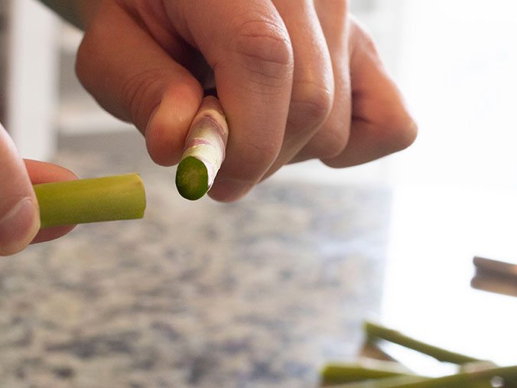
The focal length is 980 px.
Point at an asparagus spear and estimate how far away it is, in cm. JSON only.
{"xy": [56, 206], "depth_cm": 24.2}
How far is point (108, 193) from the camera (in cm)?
24.3
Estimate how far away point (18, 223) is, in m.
0.234
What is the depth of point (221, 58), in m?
0.288
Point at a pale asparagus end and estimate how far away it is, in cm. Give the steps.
Location: (203, 150)
Edges: (190, 199), (216, 99)
Size in the image = √((216 − 190)² + (199 − 99)²) = 103 px
Physical size ≈ 2.5 cm
Depth = focal length × physical size ÷ size in the image = 980 × 2.5 ÷ 103 = 23.8 cm
